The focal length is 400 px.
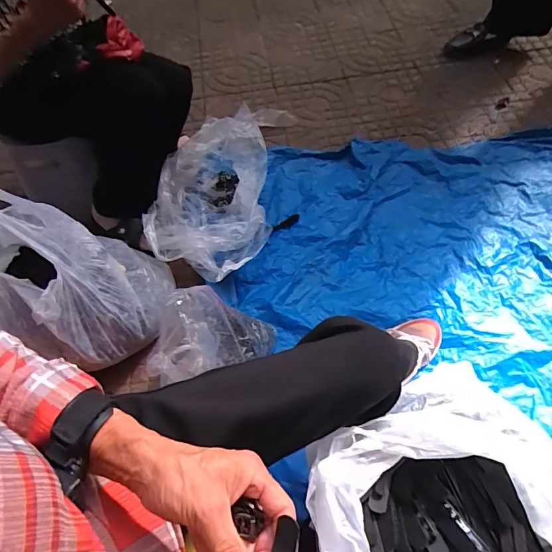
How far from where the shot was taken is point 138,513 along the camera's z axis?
1.141 feet

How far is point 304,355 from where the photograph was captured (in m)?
0.453

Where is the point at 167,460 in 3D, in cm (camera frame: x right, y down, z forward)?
(-7.9, 13.3, 28.4)

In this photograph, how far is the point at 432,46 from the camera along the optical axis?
153.3cm

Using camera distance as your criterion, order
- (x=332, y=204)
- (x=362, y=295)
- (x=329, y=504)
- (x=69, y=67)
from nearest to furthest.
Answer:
1. (x=329, y=504)
2. (x=69, y=67)
3. (x=362, y=295)
4. (x=332, y=204)

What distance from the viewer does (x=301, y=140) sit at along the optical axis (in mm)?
1293

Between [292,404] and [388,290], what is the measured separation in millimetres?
614

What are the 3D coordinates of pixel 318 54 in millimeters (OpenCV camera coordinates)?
(168, -885, 1619)

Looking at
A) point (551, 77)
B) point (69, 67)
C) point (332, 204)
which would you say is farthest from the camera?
point (551, 77)

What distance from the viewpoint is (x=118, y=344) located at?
783 millimetres

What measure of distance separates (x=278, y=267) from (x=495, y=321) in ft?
1.631

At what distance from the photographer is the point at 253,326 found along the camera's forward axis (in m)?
0.838

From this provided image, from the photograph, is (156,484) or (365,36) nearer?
(156,484)

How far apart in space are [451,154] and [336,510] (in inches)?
42.02

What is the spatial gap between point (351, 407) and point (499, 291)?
2.263 feet

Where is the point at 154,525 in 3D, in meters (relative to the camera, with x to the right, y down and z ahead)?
(-0.109, 0.223, 0.351)

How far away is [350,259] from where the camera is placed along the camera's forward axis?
1012 mm

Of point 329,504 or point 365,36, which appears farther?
point 365,36

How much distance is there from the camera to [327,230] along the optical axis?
1.059 metres

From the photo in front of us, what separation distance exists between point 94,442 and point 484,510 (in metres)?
0.404

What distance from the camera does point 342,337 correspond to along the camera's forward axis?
458mm

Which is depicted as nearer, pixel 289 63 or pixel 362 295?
pixel 362 295

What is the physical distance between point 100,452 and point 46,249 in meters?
0.470
